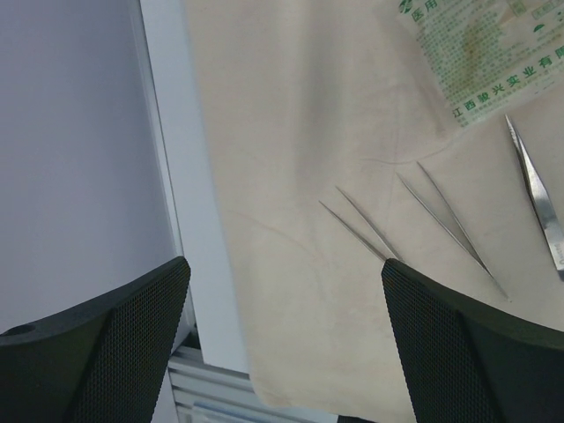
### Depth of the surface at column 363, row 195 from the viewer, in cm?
26.4

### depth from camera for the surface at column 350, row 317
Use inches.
12.2

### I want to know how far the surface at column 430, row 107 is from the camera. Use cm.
22.4

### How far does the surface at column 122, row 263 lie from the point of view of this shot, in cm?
33.3

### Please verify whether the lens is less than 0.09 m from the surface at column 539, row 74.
no

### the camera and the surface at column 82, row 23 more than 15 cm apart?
yes

